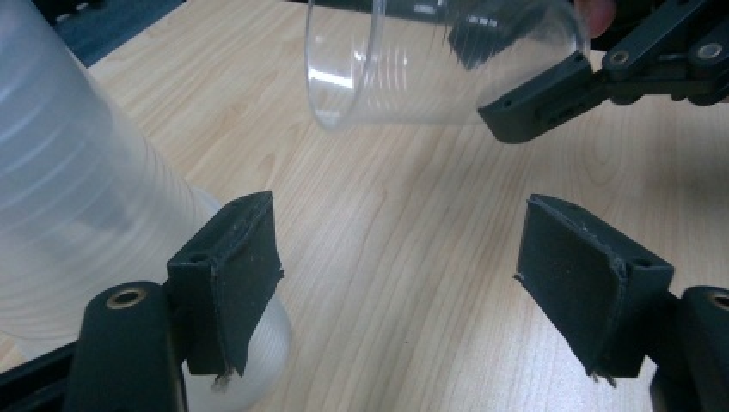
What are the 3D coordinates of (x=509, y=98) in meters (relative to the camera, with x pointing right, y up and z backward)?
(0.054, 0.040, -0.139)

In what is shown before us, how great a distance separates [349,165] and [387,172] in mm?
28

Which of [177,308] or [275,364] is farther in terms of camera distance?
[275,364]

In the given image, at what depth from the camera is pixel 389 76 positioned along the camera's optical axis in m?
0.115

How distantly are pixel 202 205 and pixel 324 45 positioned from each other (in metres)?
0.081

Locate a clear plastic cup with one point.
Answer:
(404, 66)

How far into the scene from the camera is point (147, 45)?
39.9 centimetres

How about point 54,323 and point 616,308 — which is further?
point 54,323

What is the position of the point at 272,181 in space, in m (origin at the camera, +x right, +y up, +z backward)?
(-0.066, 0.018, -0.269)

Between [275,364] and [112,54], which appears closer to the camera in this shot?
[275,364]

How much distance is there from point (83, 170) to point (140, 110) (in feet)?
0.980

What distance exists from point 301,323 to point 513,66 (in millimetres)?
161

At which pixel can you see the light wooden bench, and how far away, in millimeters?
(404, 213), 244 millimeters

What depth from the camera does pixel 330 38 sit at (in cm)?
14.9

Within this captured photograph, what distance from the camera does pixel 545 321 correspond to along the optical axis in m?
0.196

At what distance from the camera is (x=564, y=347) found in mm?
188

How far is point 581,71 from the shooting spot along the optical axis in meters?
0.126

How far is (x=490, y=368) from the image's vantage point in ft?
0.604

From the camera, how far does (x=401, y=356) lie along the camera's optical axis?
190mm
